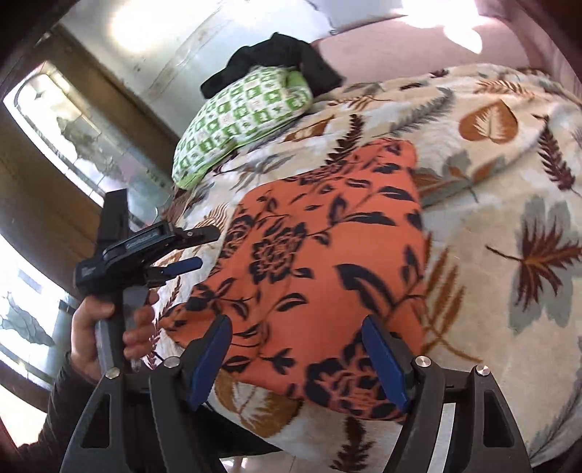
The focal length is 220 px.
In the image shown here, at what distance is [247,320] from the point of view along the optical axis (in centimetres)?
19.7

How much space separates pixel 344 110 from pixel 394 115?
0.475 feet

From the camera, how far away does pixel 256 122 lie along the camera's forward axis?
49.5 centimetres

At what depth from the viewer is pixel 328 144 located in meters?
0.387

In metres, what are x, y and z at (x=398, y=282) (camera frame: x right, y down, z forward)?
(0.070, 0.017, 0.138)

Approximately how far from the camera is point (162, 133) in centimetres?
92.7

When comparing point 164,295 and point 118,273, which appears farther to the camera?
point 164,295

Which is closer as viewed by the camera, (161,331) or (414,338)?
(414,338)

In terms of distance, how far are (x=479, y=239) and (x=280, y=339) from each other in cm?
20.6

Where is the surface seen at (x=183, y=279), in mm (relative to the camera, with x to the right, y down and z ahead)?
(-207, 43, 384)

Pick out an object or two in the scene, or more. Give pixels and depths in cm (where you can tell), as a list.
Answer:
- pillow (240, 120): 49.4 cm
- orange floral garment (327, 255)

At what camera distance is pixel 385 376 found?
0.257 ft

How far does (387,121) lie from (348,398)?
1.416ft

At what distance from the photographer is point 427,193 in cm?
21.9

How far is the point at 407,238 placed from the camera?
15.3 centimetres

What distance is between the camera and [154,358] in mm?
346

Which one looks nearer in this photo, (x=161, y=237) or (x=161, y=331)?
(x=161, y=237)

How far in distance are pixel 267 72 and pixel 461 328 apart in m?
0.687
